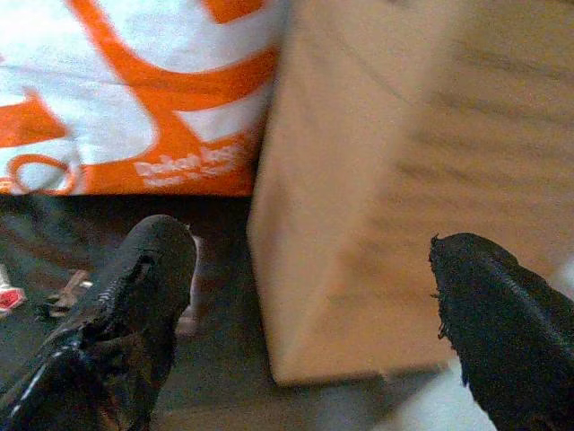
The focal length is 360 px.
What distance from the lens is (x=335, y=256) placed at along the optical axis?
162mm

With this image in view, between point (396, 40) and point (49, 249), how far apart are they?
1.095ft

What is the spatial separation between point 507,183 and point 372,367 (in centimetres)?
17.4

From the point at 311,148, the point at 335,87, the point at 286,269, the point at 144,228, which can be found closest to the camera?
the point at 144,228

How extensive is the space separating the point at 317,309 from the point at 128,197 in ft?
0.893

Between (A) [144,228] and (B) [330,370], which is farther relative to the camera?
(B) [330,370]

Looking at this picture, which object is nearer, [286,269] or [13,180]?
[286,269]

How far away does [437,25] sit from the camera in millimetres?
97

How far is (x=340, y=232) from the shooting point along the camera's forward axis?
15.8 cm

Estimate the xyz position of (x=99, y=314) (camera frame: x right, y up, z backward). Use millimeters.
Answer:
(-32, -17, -61)

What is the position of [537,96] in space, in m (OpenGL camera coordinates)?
(0.073, 0.033, -0.105)

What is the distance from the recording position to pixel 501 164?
0.122 meters

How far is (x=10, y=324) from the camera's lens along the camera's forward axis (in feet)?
0.872

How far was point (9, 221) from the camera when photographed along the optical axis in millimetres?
336

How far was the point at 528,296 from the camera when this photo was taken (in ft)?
0.219

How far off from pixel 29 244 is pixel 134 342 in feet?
1.073

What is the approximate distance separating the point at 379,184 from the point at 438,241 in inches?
1.43

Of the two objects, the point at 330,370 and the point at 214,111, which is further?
the point at 214,111

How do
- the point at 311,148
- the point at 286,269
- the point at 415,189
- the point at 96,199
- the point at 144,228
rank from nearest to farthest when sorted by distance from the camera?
the point at 144,228
the point at 415,189
the point at 311,148
the point at 286,269
the point at 96,199

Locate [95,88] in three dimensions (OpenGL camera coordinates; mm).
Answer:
(-146, 93, -274)

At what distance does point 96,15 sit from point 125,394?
0.864 feet

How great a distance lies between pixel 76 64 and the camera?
26.1cm

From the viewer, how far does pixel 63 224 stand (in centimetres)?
34.4
